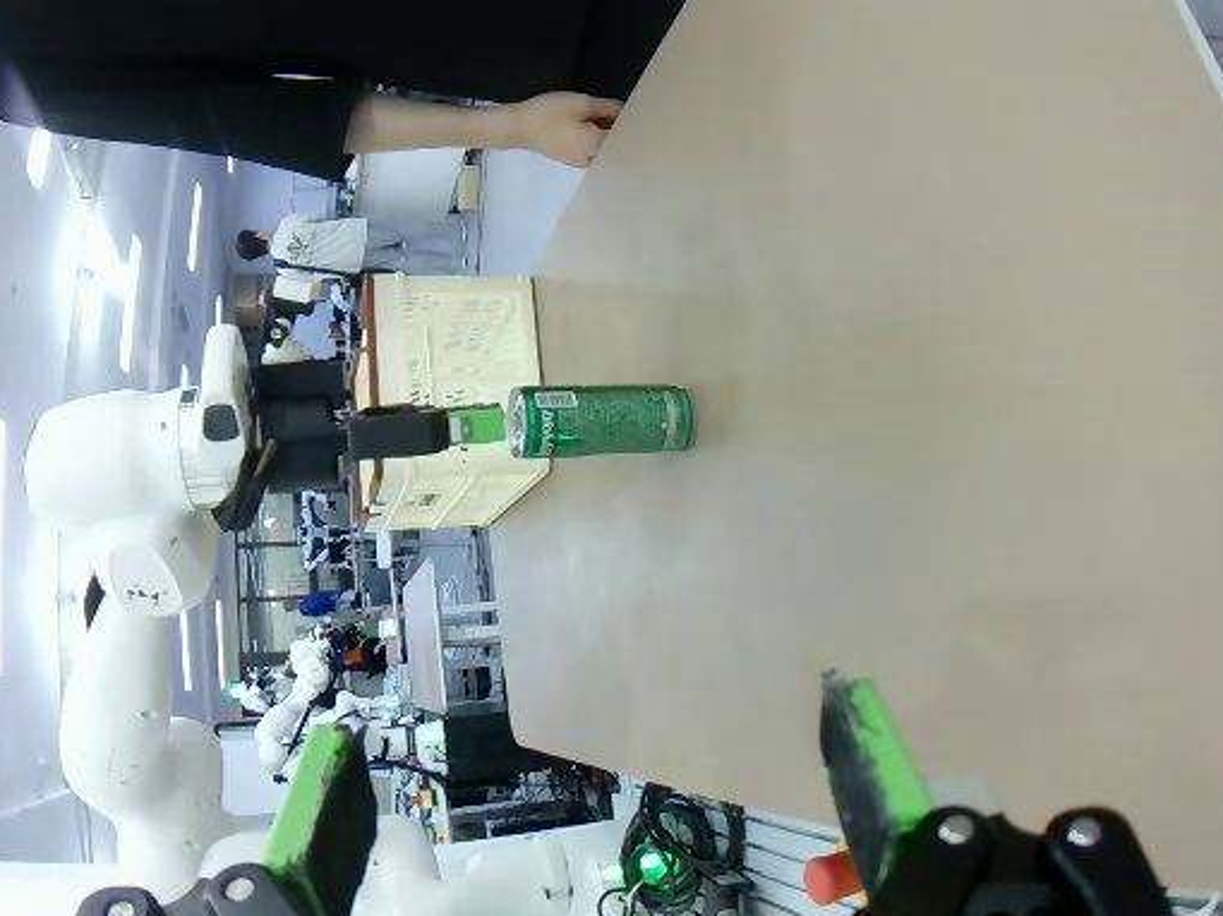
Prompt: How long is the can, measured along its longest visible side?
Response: 13.9 cm

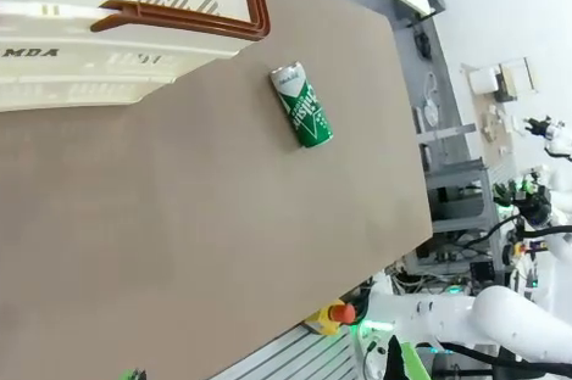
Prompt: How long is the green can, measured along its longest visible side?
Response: 14.9 cm

